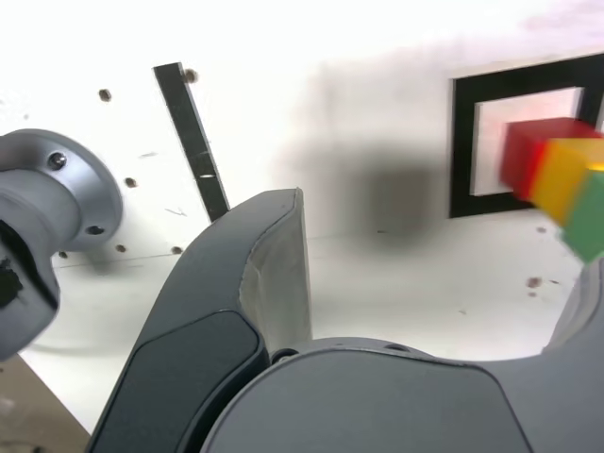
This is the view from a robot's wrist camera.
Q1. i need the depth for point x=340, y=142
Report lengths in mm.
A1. 262 mm

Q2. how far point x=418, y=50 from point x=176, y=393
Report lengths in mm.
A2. 236 mm

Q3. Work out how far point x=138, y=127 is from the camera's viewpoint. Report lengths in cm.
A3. 26.5 cm

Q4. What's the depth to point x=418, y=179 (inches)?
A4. 10.8 in

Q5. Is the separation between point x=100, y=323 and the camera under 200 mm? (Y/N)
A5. N

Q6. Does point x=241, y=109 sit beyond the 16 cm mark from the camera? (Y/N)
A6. Y

